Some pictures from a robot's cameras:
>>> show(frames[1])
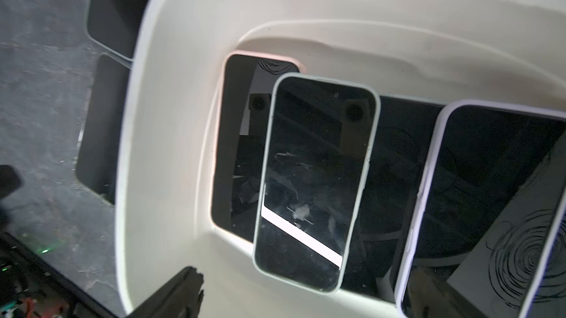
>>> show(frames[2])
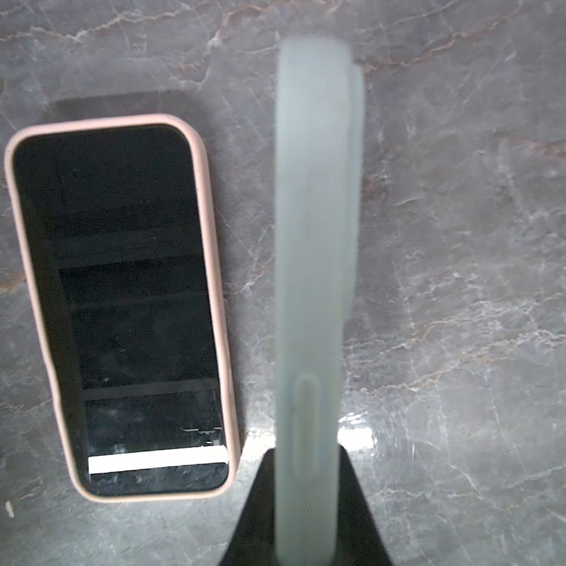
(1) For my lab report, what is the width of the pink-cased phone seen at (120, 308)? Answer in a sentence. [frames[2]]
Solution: For the pink-cased phone seen at (120, 308), the width is 7.8 cm.
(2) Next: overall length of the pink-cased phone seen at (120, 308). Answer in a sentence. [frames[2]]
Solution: End to end, the pink-cased phone seen at (120, 308) spans about 15.1 cm.
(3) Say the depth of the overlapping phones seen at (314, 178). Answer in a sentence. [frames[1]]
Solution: The image puts the overlapping phones seen at (314, 178) at a depth of 15.5 cm.
